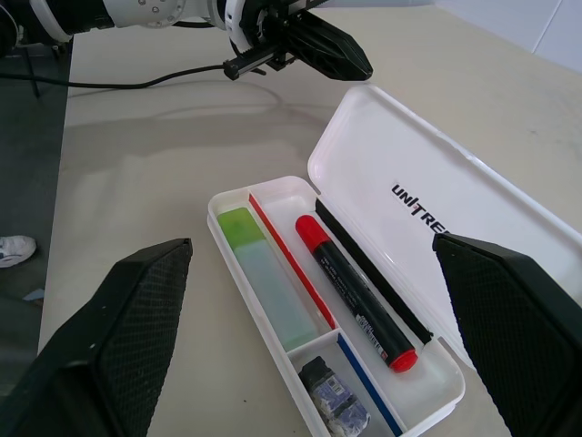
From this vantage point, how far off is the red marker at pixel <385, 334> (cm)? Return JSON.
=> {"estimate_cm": 20.2}
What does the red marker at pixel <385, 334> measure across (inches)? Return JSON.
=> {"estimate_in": 0.7}
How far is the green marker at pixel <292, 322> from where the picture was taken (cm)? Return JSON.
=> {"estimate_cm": 22.0}
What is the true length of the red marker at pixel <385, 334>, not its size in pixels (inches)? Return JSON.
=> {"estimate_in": 4.8}
